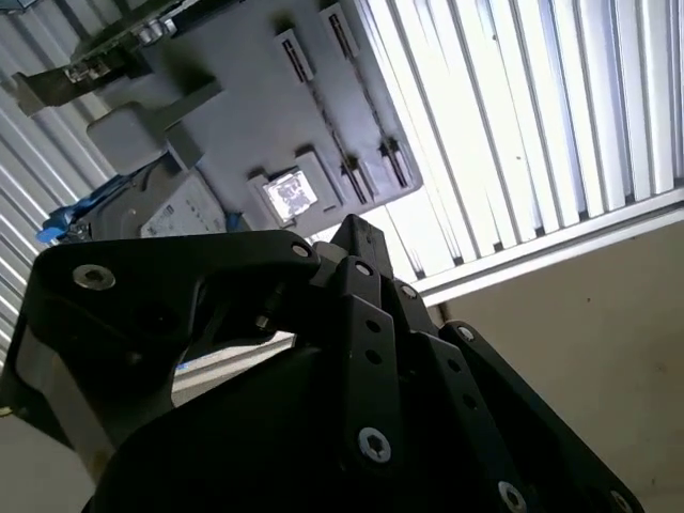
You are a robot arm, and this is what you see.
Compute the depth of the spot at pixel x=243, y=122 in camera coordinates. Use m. 0.340
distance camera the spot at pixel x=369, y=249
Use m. 0.141
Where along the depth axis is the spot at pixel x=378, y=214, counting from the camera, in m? 0.389
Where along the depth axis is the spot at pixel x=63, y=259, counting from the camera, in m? 0.072
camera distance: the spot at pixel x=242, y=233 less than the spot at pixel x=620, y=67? yes
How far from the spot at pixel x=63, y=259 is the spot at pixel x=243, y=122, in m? 0.290
